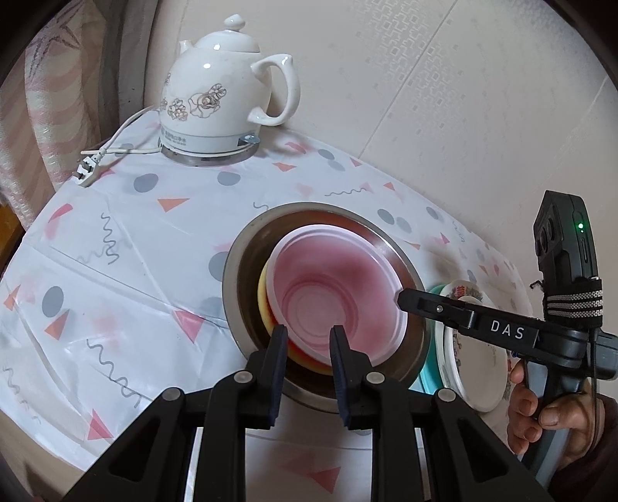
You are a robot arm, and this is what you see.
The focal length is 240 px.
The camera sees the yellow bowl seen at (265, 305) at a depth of 0.14 metres.
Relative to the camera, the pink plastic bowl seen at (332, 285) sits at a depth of 0.22 metres.
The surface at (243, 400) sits 0.07 metres from the camera.
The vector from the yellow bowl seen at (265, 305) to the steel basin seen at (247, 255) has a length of 0.04 metres.
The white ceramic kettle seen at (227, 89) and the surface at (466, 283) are 0.38 metres apart.
